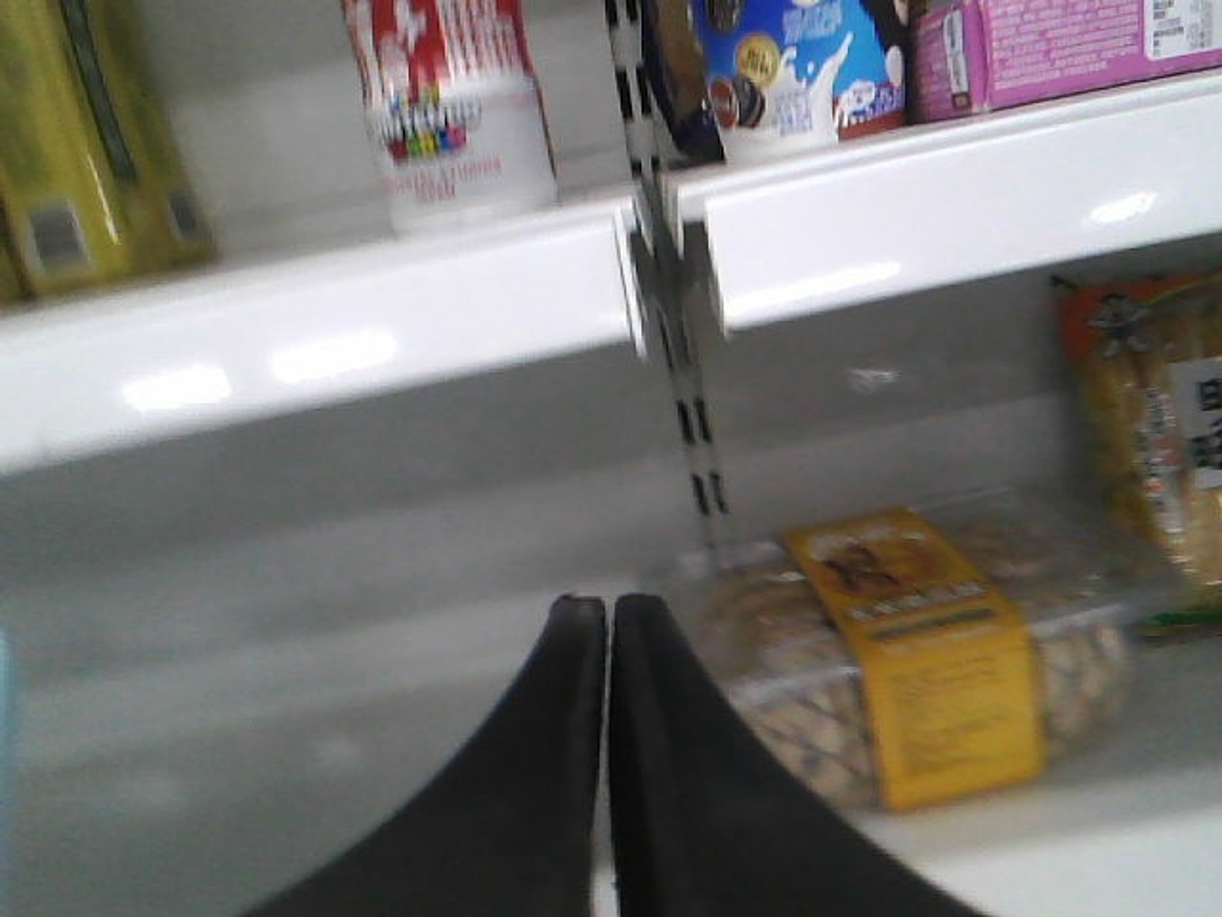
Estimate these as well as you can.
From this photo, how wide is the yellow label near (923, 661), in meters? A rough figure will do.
0.07 meters
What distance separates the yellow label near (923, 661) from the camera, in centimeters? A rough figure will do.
41 centimeters
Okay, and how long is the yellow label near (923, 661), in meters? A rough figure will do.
0.16 meters
